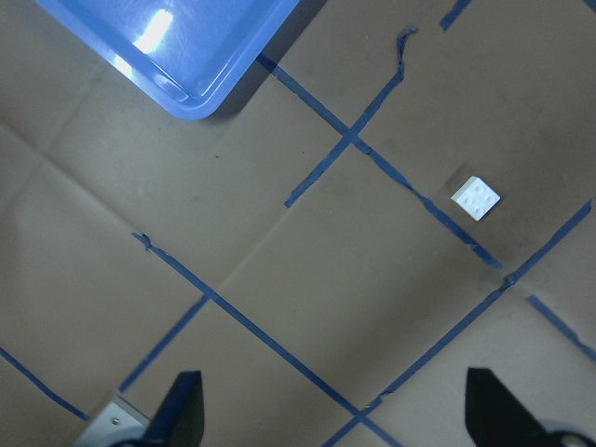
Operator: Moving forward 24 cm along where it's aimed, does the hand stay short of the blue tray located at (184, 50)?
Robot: yes
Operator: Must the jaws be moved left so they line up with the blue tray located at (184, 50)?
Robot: yes
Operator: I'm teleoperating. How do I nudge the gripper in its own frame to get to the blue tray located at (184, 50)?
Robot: 13.2 cm to the left, 21.0 cm up, 30.5 cm forward
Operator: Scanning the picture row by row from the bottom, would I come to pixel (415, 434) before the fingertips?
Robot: yes
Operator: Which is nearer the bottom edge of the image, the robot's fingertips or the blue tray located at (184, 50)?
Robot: the robot's fingertips
